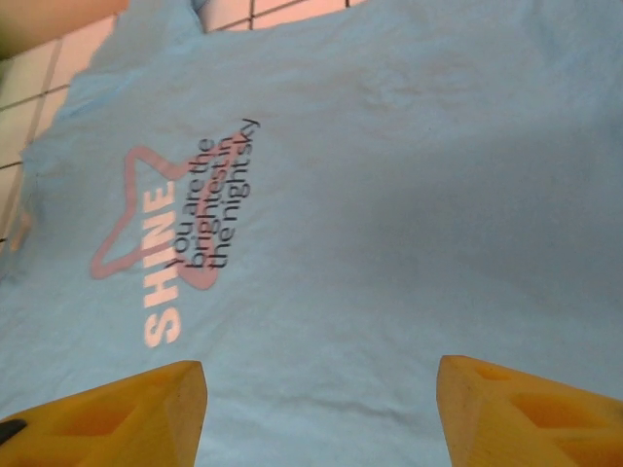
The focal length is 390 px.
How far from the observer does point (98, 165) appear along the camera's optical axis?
394mm

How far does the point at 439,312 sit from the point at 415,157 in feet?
0.357

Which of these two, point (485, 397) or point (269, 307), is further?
point (269, 307)

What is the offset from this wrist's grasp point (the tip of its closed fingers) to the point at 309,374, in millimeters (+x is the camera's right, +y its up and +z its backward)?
(-3, -52, -149)

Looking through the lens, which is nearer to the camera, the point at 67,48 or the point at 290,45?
the point at 290,45

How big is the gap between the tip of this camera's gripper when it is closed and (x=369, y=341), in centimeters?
15.0

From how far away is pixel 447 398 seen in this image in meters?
0.087

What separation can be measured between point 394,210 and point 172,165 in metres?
0.212

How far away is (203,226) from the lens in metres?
0.315

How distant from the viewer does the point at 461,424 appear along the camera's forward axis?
0.260ft

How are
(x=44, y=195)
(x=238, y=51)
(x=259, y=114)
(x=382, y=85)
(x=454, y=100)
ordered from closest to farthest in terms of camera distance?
1. (x=454, y=100)
2. (x=382, y=85)
3. (x=259, y=114)
4. (x=238, y=51)
5. (x=44, y=195)

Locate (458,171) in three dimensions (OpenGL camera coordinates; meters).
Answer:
(0.097, 0.044, -0.254)

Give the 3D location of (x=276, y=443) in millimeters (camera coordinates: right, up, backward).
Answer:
(-21, -126, -234)

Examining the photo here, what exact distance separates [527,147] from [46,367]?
1.340ft

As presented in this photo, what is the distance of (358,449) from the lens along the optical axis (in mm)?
217

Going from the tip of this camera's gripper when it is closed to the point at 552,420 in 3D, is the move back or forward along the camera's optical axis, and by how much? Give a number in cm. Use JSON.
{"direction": "back", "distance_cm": 2.2}

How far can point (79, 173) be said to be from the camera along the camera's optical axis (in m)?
0.401

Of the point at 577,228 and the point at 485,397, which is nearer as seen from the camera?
the point at 485,397

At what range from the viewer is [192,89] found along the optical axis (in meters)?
0.381

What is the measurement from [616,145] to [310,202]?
193 millimetres

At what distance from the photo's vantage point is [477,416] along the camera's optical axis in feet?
0.235

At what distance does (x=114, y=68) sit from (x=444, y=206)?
412 millimetres

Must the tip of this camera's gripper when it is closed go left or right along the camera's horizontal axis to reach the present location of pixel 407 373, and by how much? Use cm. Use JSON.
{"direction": "right", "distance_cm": 5.4}

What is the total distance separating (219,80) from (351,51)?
0.434 ft

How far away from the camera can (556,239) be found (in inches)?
8.61

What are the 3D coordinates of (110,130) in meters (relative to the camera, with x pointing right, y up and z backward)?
(-0.214, 0.114, -0.407)

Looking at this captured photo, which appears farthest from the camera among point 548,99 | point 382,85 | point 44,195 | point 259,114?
point 44,195
